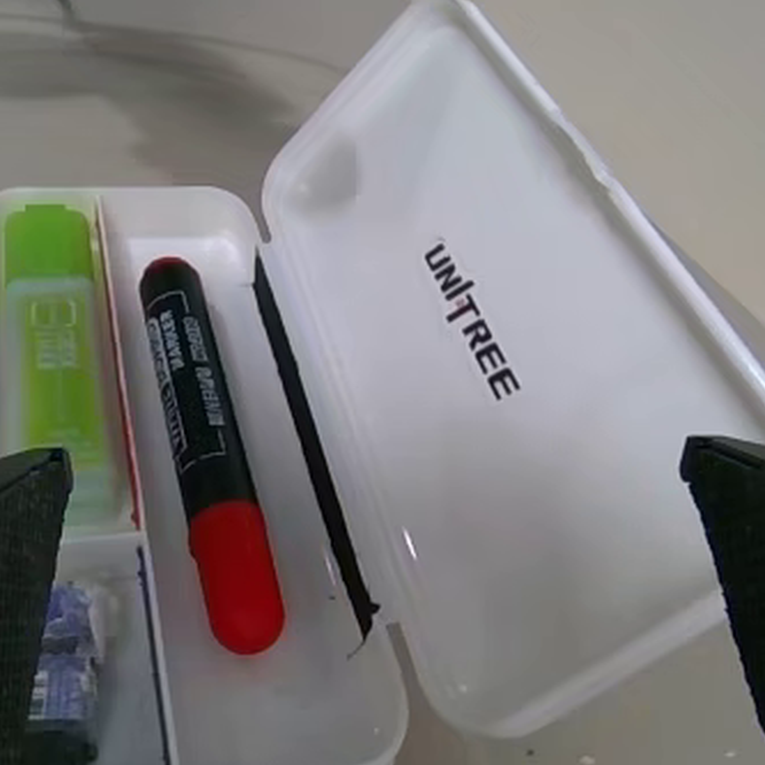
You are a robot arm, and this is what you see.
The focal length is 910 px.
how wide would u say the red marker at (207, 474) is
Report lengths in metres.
About 0.017 metres.
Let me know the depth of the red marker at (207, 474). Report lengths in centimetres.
About 22.6 centimetres.
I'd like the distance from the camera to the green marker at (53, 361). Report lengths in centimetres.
About 24.2 centimetres.
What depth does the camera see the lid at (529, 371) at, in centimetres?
About 19.0 centimetres.
